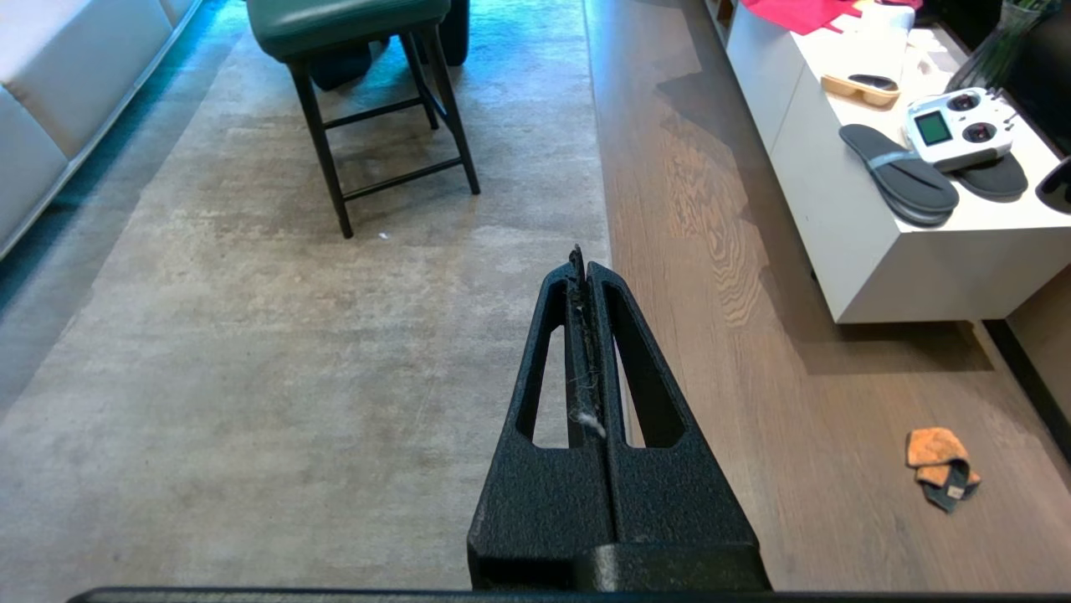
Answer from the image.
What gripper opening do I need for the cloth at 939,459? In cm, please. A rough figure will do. 12 cm.
